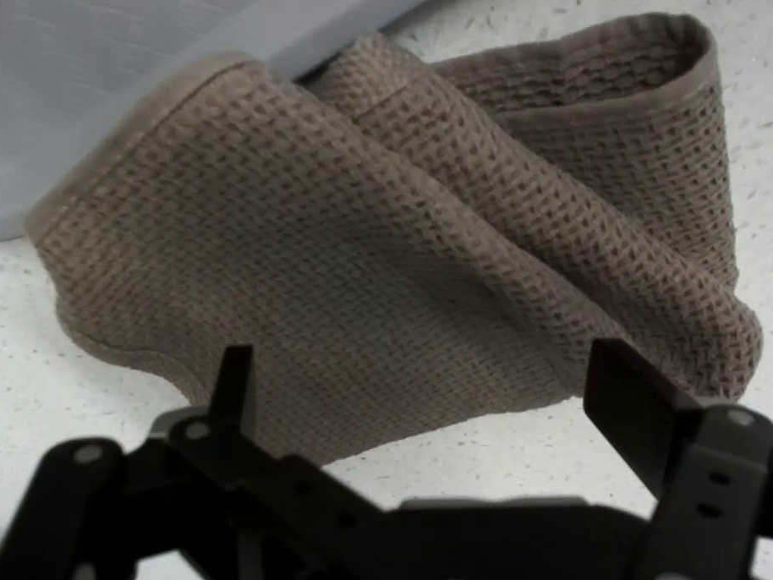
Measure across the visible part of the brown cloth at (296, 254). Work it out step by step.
Actual span: about 20.4 cm
Opposite edges: (58, 292), (728, 186)
Span in pixels = sqrt((728 - 58)^2 + (292 - 186)^2) = 678 px
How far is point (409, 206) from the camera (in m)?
0.16
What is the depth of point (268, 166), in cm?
16.2
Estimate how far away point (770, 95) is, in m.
0.18
